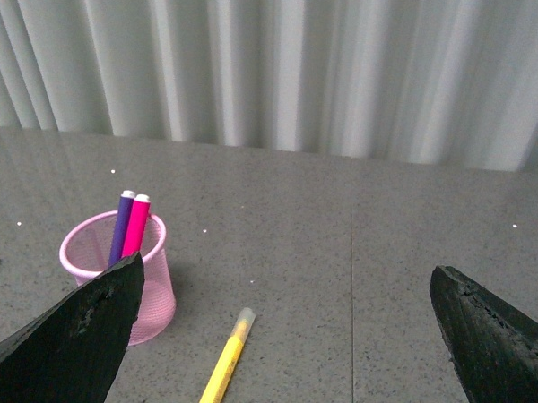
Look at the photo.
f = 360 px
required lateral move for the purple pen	left
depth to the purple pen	32.3 cm
